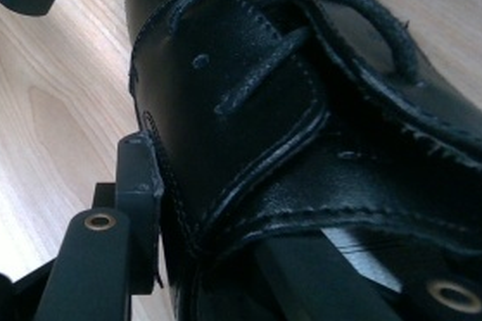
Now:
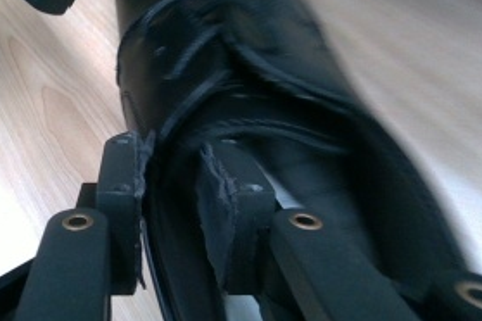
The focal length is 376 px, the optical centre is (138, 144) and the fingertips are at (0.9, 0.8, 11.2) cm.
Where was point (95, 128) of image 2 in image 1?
[94, 140]
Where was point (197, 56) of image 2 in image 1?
[268, 79]
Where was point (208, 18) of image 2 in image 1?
[276, 15]
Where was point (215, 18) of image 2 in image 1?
[287, 16]
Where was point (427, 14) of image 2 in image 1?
out of view
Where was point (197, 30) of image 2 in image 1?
[262, 34]
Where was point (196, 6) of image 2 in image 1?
out of view
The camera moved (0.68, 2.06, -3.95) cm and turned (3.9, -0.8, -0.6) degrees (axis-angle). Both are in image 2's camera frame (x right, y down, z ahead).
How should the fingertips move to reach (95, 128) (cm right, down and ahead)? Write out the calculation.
Match in image 1: (94, 140)
Lens distortion: small
Without the rotation = (94, 140) rotated by (-3.9, 0.8, 0.6) degrees = (99, 165)
Disparity in y = 165 - 128 = 37 px
Pixels from centre = 165 - 144 = 21 px
Depth = (focal length * move down - pixels from centre * move ahead) / disparity = (376 * 2.06 - 21 * (-3.95)) / 37 = (774.56 - (-82.95)) / 37 = 857.51 / 37 = 23.2 cm
Right of the camera = (x - centre x) * depth / focal length = (95 - 138) * 23.2 / 376 = -2.7 cm
Down from the camera = (y - centre y) * depth / focal length = (128 - 144) * 23.2 / 376 = -1.0 cm
Offset = (right, down, depth) - fingertips = (-2.7, -1.0, 23.2) - (0.9, 0.8, 11.2) = (-3.6, -1.8, 12.0) cm
Is that point where the fingertips would close? no
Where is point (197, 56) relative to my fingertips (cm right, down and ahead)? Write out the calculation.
Match in image 1: (268, 79)
Lens distortion: small
Without the rotation = (268, 79) rotated by (-3.9, 0.8, 0.6) degrees = (273, 106)
Disparity in x = 273 - 197 = 76 px
Pixels from centre = 273 - 138 = 135 px
Depth = (focal length * move right - pixels from centre * move ahead) / disparity = (376 * 0.68 - 135 * (-3.95)) / 76 = (255.68 - (-533.25)) / 76 = 788.93 / 76 = 10.4 cm
Right of the camera = (x - centre x) * depth / focal length = (197 - 138) * 10.4 / 376 = 1.6 cm
Down from the camera = (y - centre y) * depth / focal length = (56 - 144) * 10.4 / 376 = -2.4 cm
Offset = (right, down, depth) - fingertips = (1.6, -2.4, 10.4) - (0.9, 0.8, 11.2) = (0.7, -3.2, -0.8) cm
Is that point where the fingertips would close? no
